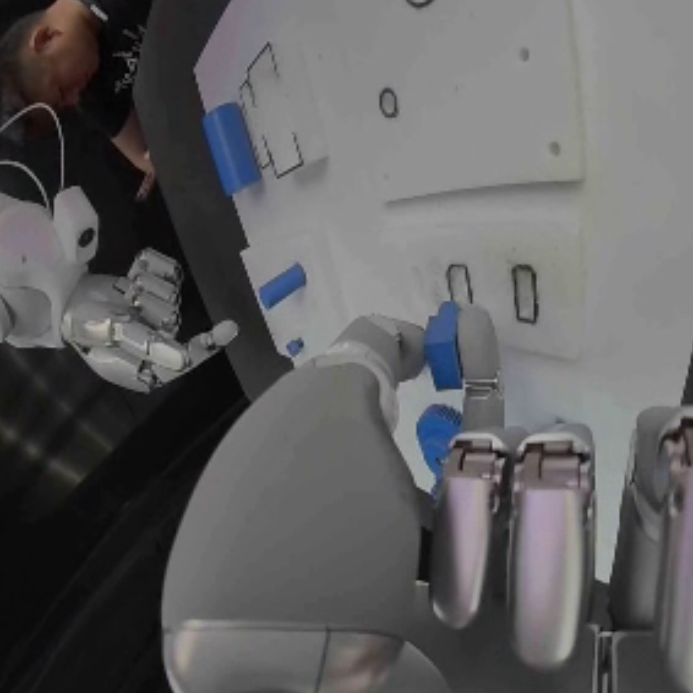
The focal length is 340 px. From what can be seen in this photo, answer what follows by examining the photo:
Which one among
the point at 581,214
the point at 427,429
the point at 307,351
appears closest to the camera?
the point at 581,214

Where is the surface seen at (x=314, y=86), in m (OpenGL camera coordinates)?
(-0.026, 0.136, -0.198)

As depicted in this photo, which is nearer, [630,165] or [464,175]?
[630,165]

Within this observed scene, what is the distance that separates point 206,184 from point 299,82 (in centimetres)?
26.5

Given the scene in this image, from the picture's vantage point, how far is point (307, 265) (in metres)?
0.270

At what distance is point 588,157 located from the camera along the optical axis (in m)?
0.099

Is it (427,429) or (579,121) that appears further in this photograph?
(427,429)

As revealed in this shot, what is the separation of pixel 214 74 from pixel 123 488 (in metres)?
1.189

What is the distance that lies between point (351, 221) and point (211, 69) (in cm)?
22.3

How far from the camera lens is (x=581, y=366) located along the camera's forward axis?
135mm

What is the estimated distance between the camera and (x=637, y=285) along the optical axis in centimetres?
10.0

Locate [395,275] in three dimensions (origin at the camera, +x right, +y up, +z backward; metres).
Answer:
(0.030, 0.036, -0.205)

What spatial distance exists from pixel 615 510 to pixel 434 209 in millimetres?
179

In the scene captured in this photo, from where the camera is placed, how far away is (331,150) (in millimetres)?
211

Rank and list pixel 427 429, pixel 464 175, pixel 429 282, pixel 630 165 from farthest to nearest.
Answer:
1. pixel 427 429
2. pixel 429 282
3. pixel 464 175
4. pixel 630 165

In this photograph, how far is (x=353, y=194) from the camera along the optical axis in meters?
0.212

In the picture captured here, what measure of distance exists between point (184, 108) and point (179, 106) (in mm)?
20

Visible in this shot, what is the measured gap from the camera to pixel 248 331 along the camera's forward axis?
0.504 meters

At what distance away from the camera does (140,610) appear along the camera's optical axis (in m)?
0.636

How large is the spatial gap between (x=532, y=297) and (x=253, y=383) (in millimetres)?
533

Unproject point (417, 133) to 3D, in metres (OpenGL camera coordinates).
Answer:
(0.031, 0.083, -0.148)

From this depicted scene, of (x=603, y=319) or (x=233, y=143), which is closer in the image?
(x=603, y=319)

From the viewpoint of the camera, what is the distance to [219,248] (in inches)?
18.17
